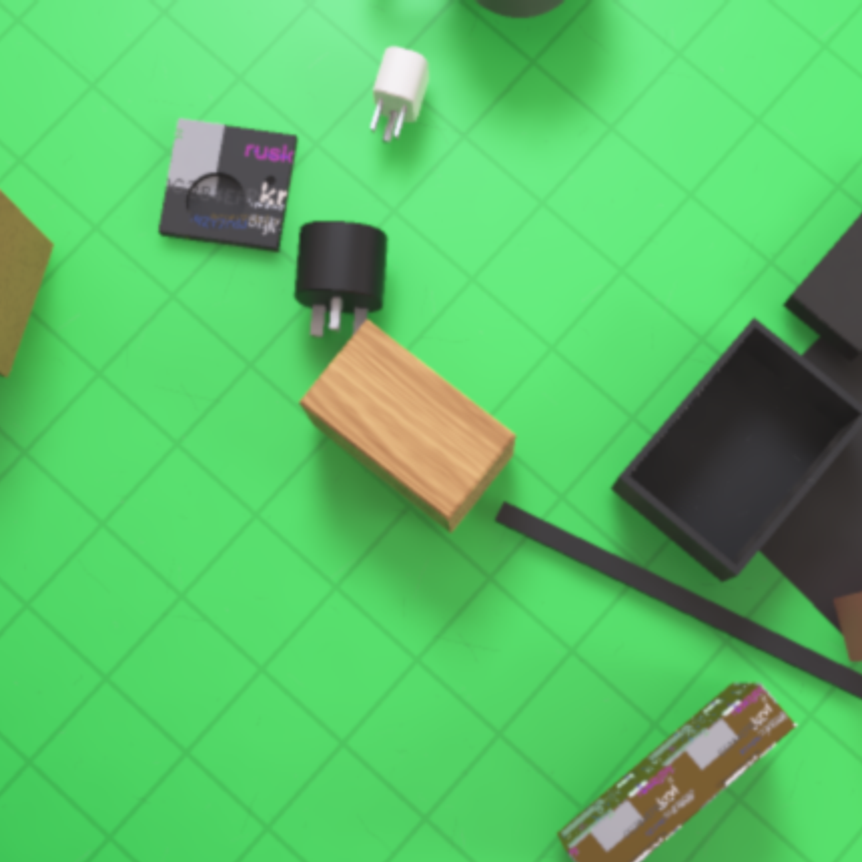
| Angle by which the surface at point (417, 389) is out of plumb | 90 deg |
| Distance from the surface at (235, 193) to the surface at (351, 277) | 9.7 cm |
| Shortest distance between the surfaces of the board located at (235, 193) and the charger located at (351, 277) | 1.5 cm |
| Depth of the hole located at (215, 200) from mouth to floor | 0.6 cm |
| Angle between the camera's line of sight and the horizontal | 80 deg |
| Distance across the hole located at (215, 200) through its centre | 3.1 cm |
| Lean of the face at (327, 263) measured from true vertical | 84 deg |
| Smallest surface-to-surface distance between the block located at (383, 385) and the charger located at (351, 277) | 0.5 cm |
